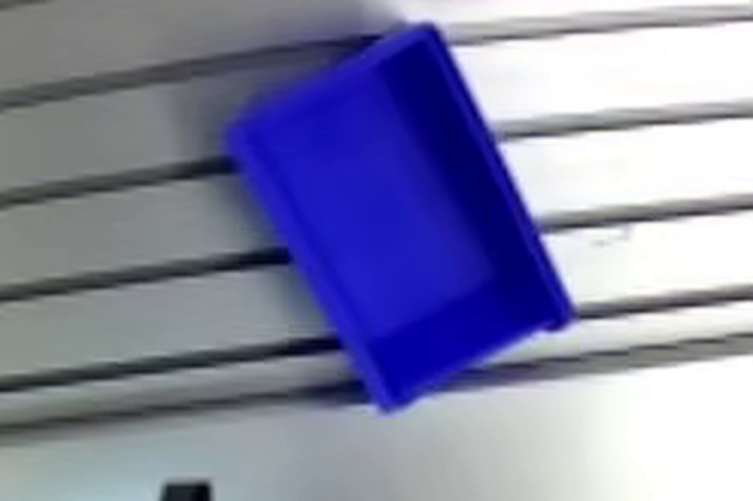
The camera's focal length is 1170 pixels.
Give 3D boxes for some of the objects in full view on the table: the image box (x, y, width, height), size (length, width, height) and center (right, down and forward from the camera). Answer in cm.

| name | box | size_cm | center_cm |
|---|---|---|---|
| blue plastic bin | [228, 27, 343, 383] | [15.7, 11.4, 2.9] | [1.2, -1.6, 56.9] |

